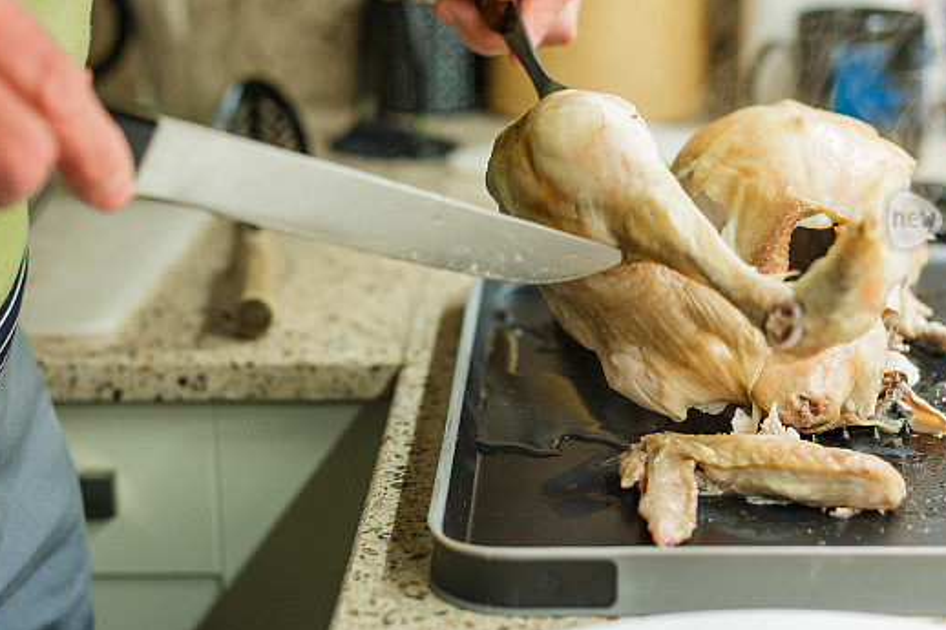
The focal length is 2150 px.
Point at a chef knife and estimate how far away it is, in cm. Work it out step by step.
Position in the image: (346, 207)
Edges: (115, 119), (612, 265)
Apparent size = √((612 − 115)² + (265 − 119)²) = 518 px
True size ≈ 19.8 cm
Distance = focal length × true size / apparent size = 2150 × 19.8 / 518 = 82.2 cm
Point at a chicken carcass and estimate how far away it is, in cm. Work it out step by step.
Position in the image: (733, 287)
Edges: (557, 94), (901, 495)
Apparent size = √((901 − 557)² + (495 − 94)²) = 528 px
True size ≈ 22.2 cm
Distance = focal length × true size / apparent size = 2150 × 22.2 / 528 = 90.4 cm
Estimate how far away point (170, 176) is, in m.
0.79
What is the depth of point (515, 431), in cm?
90.6
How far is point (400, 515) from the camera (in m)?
0.89
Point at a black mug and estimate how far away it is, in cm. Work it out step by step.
Position in the image: (851, 68)
Edges: (762, 52), (921, 81)
Apparent size = √((921 − 762)² + (81 − 52)²) = 162 px
True size ≈ 9.2 cm
Distance = focal length × true size / apparent size = 2150 × 9.2 / 162 = 122.1 cm
